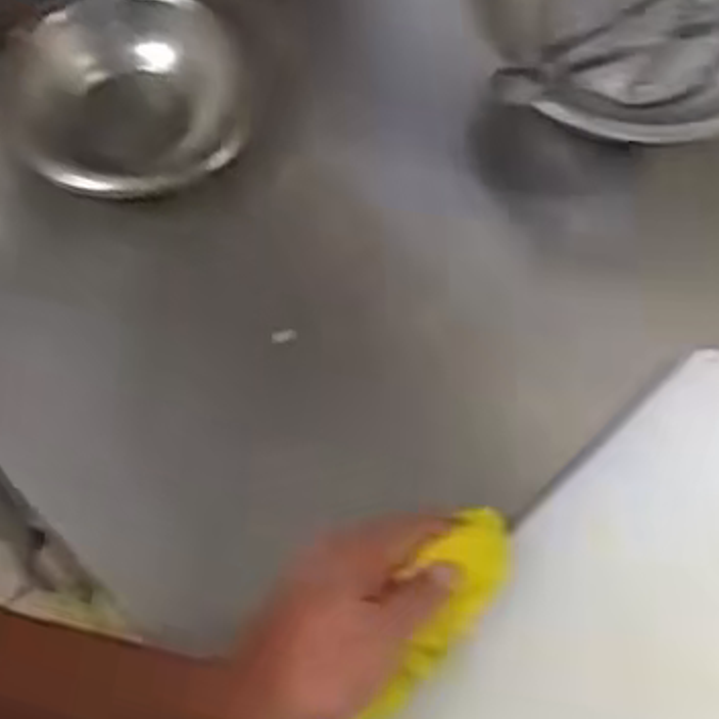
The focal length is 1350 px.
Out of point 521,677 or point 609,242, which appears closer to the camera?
point 521,677

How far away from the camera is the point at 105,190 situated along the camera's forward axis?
77.0 centimetres

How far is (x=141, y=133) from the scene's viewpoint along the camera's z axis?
31.04 inches

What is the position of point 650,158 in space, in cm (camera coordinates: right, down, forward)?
(18.9, -13.1, 86.0)

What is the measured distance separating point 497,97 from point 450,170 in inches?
3.10

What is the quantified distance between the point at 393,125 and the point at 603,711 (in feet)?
1.223

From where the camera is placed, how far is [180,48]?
0.809 m

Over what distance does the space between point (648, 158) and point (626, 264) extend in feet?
0.245

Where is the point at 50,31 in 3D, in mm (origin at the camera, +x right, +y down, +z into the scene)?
(-177, -188, 771)

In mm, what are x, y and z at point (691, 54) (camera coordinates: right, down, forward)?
(205, -188, 811)

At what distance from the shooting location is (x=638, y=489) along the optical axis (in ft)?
2.436

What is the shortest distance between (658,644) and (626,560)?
0.155 feet

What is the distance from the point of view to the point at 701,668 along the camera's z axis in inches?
28.54

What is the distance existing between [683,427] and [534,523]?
0.098m

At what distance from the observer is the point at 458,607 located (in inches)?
26.51

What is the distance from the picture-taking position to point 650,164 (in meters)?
0.862

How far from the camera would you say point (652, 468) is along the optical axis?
0.740m

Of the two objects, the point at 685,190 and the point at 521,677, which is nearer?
the point at 521,677

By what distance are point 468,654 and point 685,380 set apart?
0.192 meters

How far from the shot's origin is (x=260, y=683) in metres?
0.572
